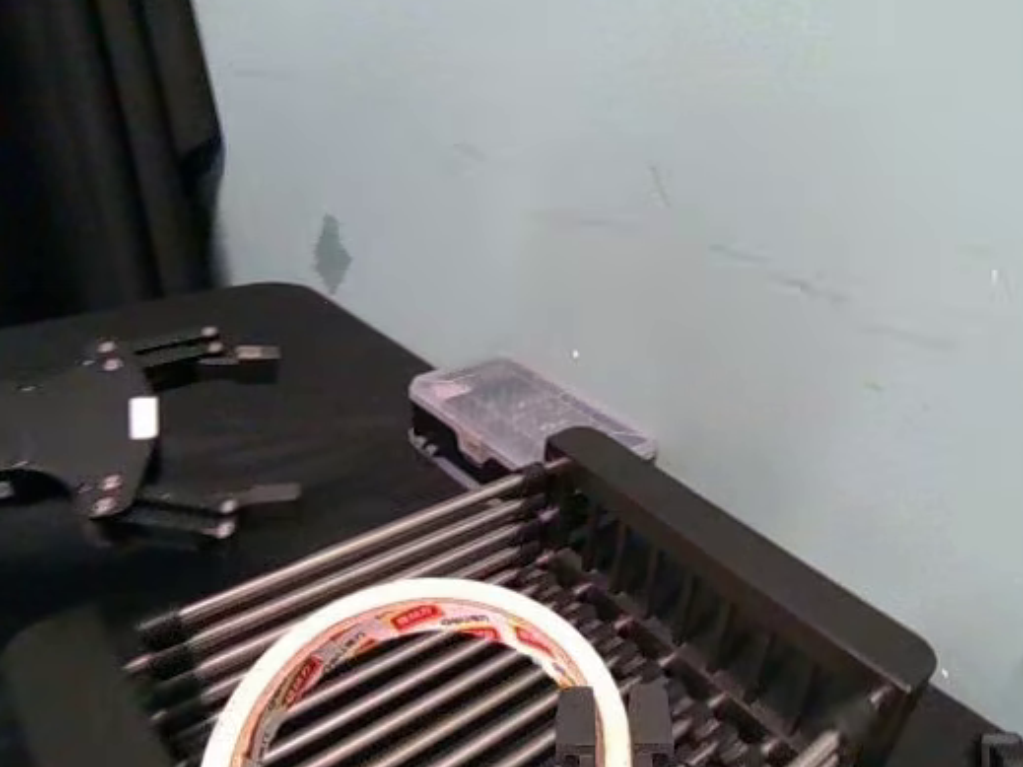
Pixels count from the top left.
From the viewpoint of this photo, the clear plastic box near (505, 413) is 51.2 centimeters away.
